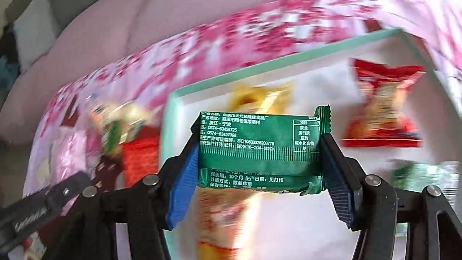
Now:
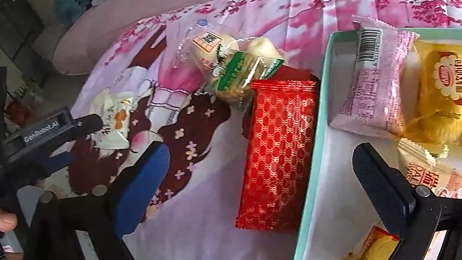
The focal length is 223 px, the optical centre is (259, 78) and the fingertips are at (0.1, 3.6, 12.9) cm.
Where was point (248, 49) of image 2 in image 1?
[121, 116]
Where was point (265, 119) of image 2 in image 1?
[132, 171]
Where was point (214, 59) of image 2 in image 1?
[103, 127]
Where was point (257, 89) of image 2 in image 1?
[125, 149]
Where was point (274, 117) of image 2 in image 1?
[136, 168]
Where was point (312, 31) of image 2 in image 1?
[170, 86]
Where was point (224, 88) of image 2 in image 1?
[110, 150]
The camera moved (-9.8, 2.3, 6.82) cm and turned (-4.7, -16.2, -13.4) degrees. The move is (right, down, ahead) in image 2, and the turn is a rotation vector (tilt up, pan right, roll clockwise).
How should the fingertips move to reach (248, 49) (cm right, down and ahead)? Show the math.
Match in image 1: (121, 116)
Lens distortion: too large to triangulate
Estimated depth ≈ 22.4 cm
Right of the camera = (x - centre x) × depth / focal length = (248 - 259) × 22.4 / 223 = -1.1 cm
Down from the camera = (y - centre y) × depth / focal length = (49 - 78) × 22.4 / 223 = -2.9 cm
From the fingertips = (right, down, depth) - fingertips = (-1.1, -2.9, 22.4) - (0.1, 3.6, 12.9) = (-1.2, -6.5, 9.5) cm
Between the fingers? no
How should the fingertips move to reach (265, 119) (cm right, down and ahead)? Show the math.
Match in image 1: (132, 171)
Lens distortion: too large to triangulate
Estimated depth ≈ 16.4 cm
Right of the camera = (x - centre x) × depth / focal length = (265 - 259) × 16.4 / 223 = 0.4 cm
Down from the camera = (y - centre y) × depth / focal length = (119 - 78) × 16.4 / 223 = 3.0 cm
From the fingertips = (right, down, depth) - fingertips = (0.4, 3.0, 16.4) - (0.1, 3.6, 12.9) = (0.3, -0.6, 3.5) cm
Between the fingers? no
